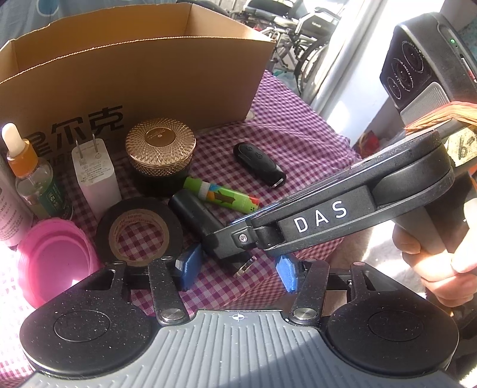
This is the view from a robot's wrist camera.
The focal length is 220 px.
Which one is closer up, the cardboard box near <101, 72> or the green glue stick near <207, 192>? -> cardboard box
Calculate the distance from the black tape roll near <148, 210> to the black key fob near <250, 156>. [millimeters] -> 107
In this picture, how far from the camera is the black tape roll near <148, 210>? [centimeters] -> 15.0
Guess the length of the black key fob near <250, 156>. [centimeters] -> 5.9
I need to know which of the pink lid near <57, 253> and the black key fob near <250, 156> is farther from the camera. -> black key fob
